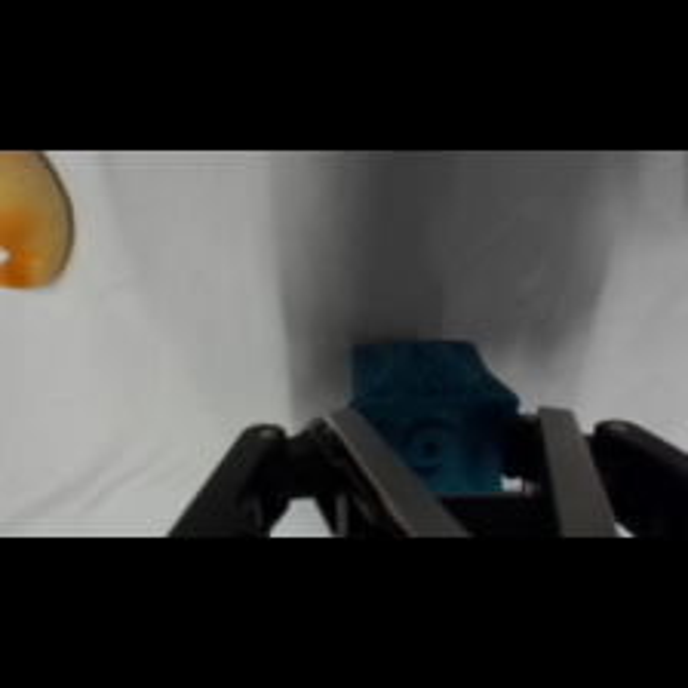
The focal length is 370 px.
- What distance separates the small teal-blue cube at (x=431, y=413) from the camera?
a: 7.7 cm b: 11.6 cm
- b
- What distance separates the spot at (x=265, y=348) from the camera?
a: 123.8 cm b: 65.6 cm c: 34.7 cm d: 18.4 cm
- d
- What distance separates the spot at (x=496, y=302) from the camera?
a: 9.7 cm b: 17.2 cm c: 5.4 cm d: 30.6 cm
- b
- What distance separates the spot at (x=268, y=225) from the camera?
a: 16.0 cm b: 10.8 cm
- a
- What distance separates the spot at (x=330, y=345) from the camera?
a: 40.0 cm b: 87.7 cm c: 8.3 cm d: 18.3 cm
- d
